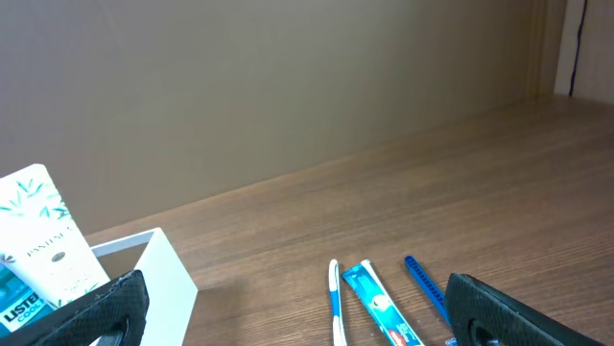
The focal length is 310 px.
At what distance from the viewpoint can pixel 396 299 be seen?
29.7 centimetres

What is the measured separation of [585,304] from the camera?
0.24 meters

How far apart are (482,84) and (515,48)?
0.08 metres

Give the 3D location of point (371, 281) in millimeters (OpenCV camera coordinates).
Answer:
(67, 108, 308)

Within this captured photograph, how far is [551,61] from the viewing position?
0.59 m

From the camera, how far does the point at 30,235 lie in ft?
0.93

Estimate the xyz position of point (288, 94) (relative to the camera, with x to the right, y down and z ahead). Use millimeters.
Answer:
(-29, -141, 569)

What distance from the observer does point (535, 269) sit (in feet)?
0.92

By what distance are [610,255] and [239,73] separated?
0.53m

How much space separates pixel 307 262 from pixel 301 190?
0.19 metres

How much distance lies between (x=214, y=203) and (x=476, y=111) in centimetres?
54.9

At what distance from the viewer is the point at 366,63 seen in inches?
22.05

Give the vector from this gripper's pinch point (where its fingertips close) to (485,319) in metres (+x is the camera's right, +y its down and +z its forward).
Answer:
(0.046, 0.002, -0.018)

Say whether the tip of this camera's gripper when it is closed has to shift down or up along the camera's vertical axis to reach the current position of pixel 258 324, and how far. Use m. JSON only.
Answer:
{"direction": "down", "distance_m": 0.121}

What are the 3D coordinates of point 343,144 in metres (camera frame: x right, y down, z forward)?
(0.079, -0.054, 0.621)

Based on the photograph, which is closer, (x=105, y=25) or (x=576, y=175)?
(x=576, y=175)

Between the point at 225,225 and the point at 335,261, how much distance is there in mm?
233

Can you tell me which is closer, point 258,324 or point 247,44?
point 258,324

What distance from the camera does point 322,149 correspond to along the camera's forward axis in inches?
24.44

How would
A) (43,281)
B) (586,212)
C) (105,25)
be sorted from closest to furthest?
(43,281)
(586,212)
(105,25)

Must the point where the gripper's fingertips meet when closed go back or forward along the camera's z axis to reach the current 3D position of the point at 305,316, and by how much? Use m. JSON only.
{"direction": "forward", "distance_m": 0.214}

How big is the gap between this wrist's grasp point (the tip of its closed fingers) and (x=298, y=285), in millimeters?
270

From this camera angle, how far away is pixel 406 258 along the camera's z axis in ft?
1.07

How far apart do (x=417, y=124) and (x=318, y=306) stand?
0.43 meters

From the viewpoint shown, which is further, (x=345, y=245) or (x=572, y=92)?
(x=572, y=92)

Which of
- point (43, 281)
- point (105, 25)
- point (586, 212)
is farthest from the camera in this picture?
point (105, 25)

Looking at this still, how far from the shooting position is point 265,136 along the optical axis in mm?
599
